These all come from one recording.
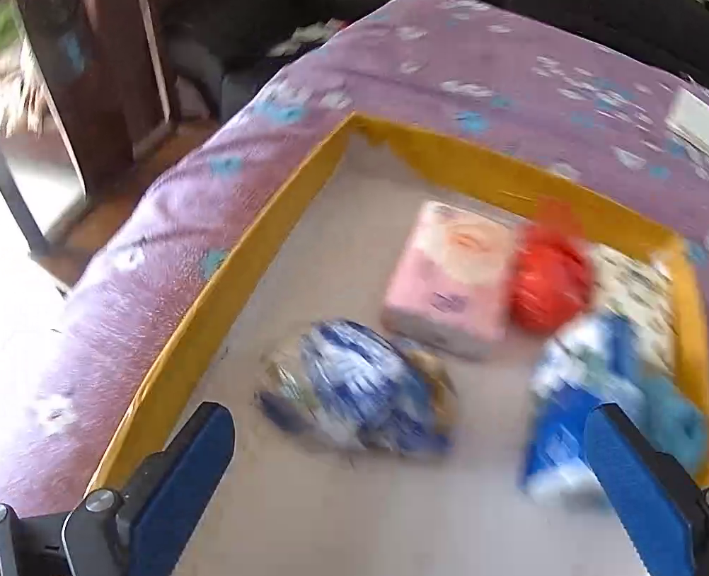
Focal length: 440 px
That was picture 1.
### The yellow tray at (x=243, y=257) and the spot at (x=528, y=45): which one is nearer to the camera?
yellow tray at (x=243, y=257)

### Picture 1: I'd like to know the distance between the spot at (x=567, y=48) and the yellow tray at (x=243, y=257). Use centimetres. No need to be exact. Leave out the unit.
58

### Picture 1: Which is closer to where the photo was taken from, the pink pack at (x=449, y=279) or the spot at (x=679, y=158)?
pink pack at (x=449, y=279)

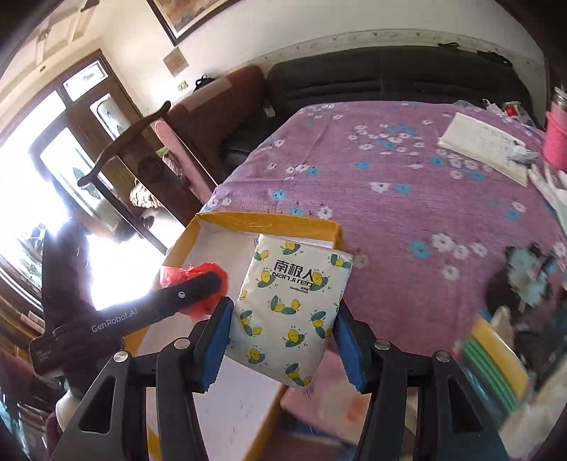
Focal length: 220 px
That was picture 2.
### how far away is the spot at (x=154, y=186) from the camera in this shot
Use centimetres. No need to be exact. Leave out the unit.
69

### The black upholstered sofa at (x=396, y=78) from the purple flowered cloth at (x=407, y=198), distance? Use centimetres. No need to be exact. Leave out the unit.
118

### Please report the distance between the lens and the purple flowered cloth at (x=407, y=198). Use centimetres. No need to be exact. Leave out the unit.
24

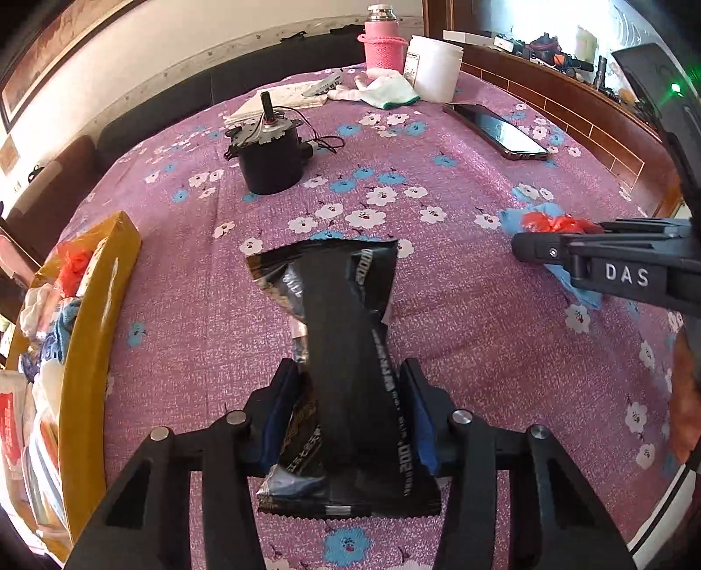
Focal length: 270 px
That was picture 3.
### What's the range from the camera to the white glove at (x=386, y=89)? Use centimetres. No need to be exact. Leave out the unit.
30

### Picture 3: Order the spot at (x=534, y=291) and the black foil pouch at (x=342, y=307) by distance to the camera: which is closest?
black foil pouch at (x=342, y=307)

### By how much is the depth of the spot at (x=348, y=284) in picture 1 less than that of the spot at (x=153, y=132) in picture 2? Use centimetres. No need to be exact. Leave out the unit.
227

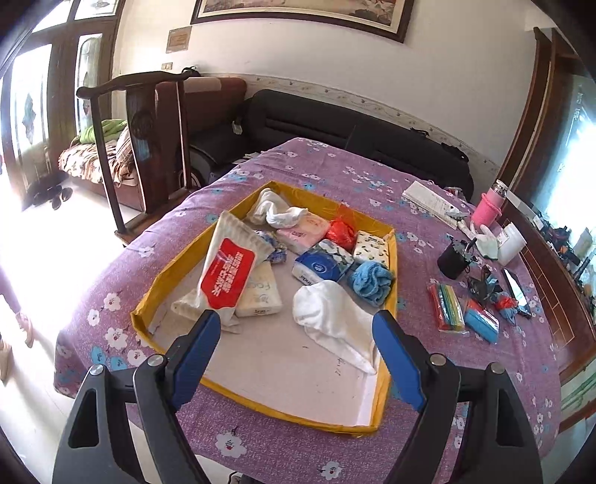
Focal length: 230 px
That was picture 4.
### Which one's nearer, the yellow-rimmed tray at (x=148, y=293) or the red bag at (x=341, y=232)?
yellow-rimmed tray

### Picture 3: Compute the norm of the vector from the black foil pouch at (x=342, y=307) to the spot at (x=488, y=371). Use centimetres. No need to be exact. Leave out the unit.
8

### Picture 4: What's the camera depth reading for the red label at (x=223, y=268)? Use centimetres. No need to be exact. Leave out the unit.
22

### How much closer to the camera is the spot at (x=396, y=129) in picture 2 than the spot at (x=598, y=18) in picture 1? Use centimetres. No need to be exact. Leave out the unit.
72

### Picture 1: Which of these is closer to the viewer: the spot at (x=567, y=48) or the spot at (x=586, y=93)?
spot at (x=586, y=93)

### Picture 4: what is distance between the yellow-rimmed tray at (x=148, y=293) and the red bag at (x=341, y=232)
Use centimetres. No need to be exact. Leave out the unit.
26

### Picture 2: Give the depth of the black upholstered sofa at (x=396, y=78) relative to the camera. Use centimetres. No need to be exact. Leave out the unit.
83

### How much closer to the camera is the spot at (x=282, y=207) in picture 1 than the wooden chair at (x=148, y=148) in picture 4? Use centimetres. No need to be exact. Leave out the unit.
39

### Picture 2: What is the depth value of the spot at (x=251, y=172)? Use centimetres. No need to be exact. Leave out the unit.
41

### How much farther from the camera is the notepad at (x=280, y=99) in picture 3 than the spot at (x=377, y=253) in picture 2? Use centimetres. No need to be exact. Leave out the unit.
18

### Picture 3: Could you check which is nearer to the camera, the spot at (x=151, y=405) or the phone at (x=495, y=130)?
spot at (x=151, y=405)

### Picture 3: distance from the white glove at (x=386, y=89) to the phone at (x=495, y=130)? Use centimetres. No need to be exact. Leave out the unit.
17

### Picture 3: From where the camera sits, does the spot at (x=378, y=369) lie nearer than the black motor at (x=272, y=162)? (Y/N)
Y.

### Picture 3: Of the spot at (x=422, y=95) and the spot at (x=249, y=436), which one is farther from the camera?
spot at (x=422, y=95)

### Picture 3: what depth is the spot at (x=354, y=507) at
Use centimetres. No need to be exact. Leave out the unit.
7

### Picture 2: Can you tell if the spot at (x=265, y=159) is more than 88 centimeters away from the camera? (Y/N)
N.

